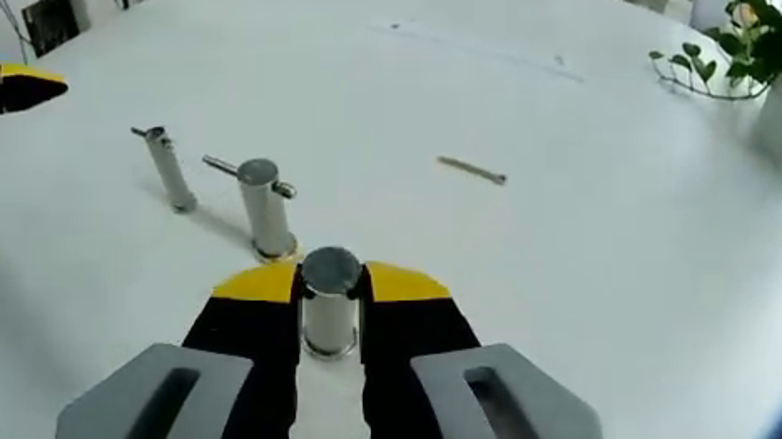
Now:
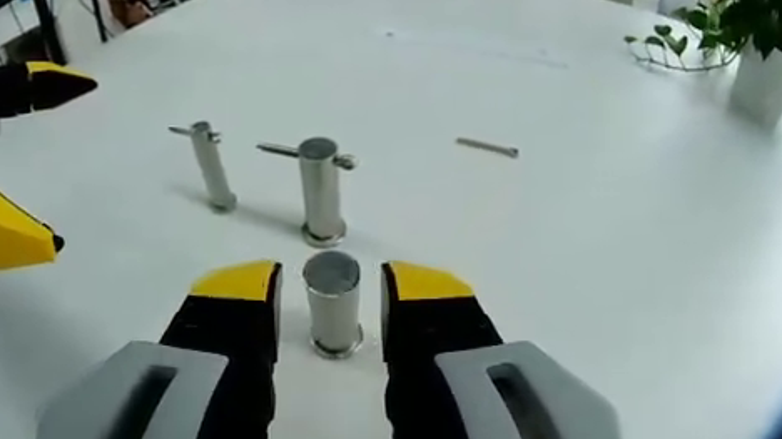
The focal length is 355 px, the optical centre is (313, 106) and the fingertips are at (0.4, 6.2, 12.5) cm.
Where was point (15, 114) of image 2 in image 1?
out of view
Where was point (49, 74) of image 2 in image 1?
[18, 78]
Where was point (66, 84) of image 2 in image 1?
[37, 87]
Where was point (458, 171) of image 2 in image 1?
[438, 190]
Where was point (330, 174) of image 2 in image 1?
[271, 199]
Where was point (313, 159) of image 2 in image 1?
[249, 184]
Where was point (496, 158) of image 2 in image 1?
[480, 183]
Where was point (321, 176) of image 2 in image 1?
[266, 198]
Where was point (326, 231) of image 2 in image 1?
[275, 248]
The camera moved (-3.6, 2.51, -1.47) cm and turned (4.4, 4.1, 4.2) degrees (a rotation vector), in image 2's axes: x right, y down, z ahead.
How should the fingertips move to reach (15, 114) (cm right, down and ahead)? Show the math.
Same point in image 1: out of view, so can't triangulate
Estimated depth ~ 15.0 cm
Right of the camera ~ -17.1 cm
Down from the camera ~ 0.4 cm
Offset = (right, down, depth) - fingertips = (-17.1, 0.4, 15.0) - (0.4, 6.2, 12.5) = (-17.5, -5.8, 2.5) cm
Would closing now pinch that exact spot? no
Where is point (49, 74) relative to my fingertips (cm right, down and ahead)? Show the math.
Same point in image 1: (18, 78)
Lens distortion: too large to triangulate
Estimated depth ~ 15.9 cm
Right of the camera ~ -15.0 cm
Down from the camera ~ -1.8 cm
Offset = (right, down, depth) - fingertips = (-15.0, -1.8, 15.9) - (0.4, 6.2, 12.5) = (-15.4, -8.0, 3.4) cm
Would closing now pinch that exact spot? no
